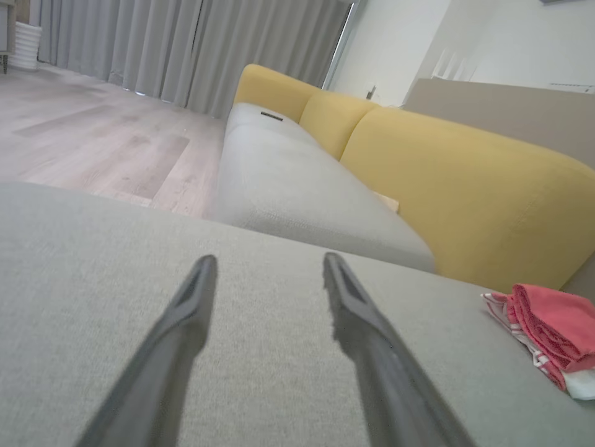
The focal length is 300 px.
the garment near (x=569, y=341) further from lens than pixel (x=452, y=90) no
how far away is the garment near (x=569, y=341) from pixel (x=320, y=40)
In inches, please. 146.8 in
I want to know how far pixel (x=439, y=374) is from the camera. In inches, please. 12.2 in
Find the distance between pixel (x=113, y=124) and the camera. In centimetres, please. 192.1 cm
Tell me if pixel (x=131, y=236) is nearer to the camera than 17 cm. no
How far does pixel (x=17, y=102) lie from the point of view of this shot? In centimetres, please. 163.5 cm
